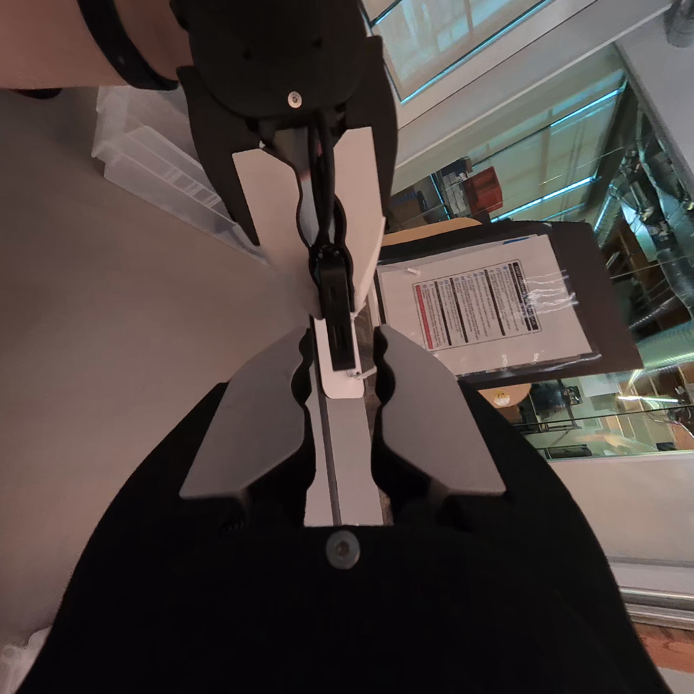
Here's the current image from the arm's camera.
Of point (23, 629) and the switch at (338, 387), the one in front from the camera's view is point (23, 629).
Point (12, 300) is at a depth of 23.1 cm.
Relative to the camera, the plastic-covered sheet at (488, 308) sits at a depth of 48.2 cm.
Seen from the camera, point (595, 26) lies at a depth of 233.0 cm.
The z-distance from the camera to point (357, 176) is 14.5 cm.
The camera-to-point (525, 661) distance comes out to 3.9 cm.
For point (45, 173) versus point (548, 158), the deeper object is point (548, 158).
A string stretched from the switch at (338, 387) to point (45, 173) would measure 48.6 cm.
